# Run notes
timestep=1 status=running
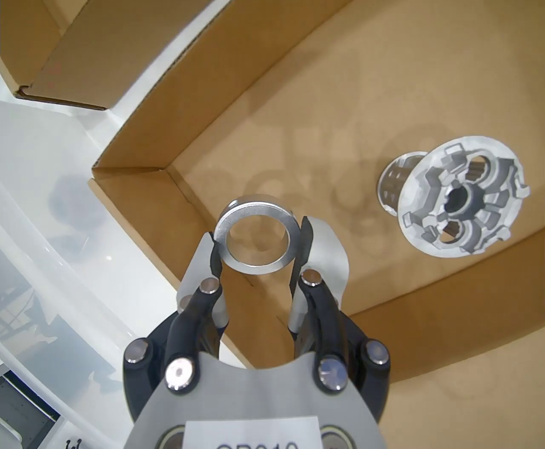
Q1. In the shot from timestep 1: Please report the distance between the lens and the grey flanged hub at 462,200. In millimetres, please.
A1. About 91 mm.

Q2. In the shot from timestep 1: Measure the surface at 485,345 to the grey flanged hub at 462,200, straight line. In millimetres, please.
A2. About 88 mm.

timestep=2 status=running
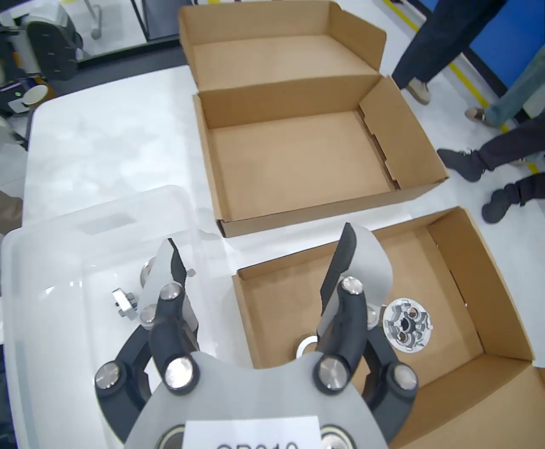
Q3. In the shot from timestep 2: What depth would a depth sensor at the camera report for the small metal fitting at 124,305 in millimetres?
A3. About 243 mm.

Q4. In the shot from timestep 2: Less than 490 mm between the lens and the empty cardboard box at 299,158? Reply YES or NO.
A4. YES.

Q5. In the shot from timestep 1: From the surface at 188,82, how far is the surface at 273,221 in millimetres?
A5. About 111 mm.

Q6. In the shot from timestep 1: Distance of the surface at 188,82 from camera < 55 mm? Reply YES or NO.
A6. NO.

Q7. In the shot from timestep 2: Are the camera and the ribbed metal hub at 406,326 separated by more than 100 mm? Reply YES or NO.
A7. YES.

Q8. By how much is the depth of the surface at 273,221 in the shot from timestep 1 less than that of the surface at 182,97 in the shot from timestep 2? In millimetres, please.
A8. 210 mm.

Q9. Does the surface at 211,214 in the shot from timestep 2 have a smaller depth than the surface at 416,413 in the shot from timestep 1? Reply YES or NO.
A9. NO.

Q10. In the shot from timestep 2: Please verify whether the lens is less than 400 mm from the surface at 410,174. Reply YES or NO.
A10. YES.

